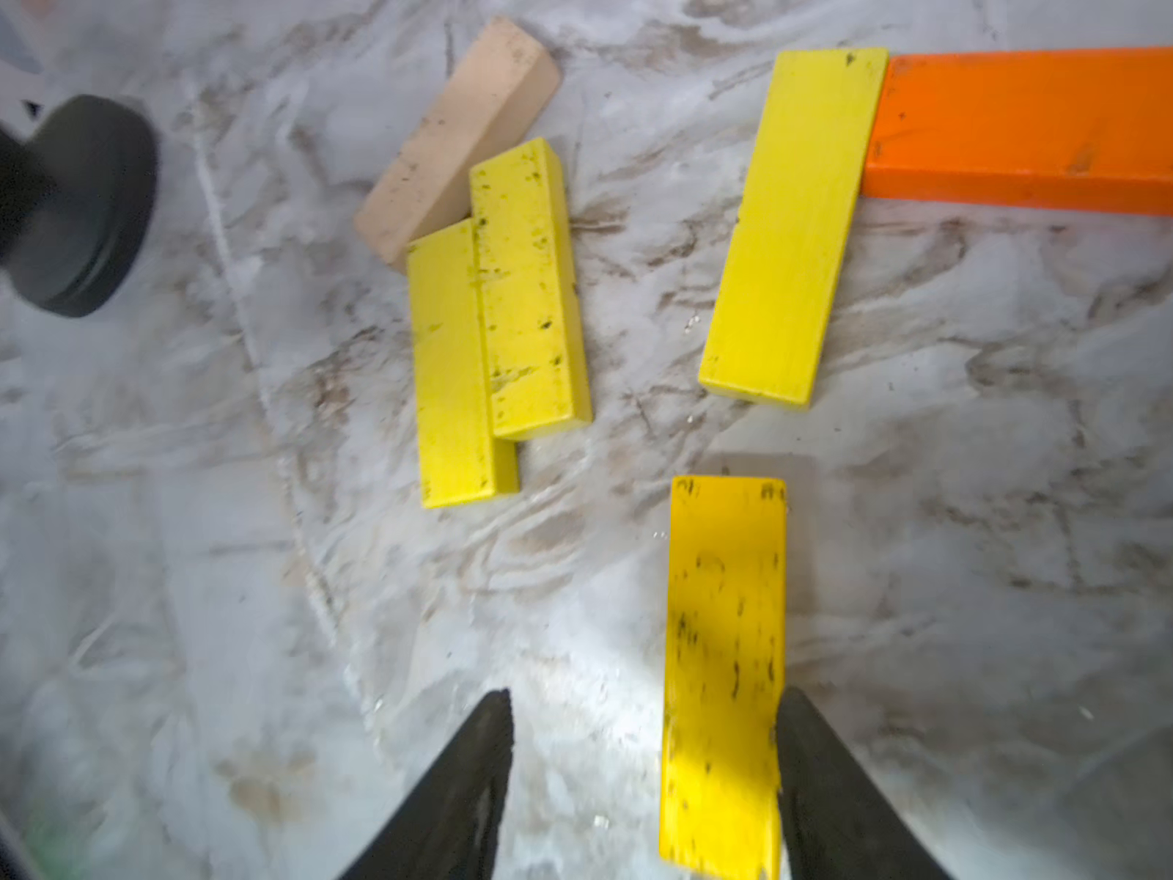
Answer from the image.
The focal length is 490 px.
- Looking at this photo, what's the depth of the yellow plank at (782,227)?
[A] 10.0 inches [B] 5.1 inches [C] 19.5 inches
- B
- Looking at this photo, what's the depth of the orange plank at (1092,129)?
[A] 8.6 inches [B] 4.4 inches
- B
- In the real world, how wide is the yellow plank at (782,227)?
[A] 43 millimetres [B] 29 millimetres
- B
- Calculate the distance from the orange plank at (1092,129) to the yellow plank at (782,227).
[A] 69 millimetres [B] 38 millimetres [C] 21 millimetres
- A
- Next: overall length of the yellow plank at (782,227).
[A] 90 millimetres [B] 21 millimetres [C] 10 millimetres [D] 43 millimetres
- A
